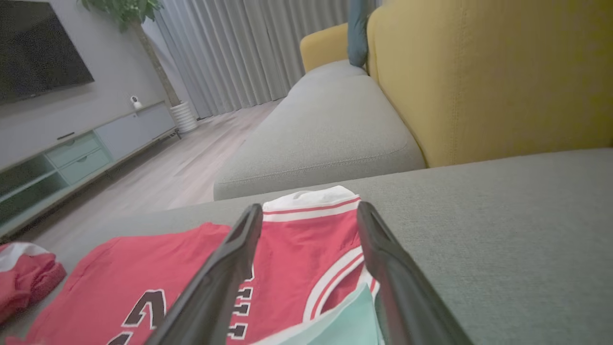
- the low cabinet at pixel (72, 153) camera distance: 6.0 feet.
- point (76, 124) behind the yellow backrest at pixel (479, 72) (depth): 6.0 feet.
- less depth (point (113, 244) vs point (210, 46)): Point (113, 244).
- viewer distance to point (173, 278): 0.9 feet.
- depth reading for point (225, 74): 11.8 feet.
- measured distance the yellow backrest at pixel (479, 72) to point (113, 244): 2.1 feet.
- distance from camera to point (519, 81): 1.2 feet.
